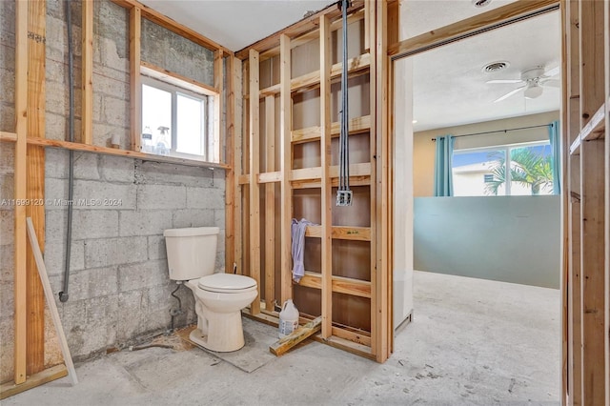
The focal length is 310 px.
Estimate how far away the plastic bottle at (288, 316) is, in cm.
230.9
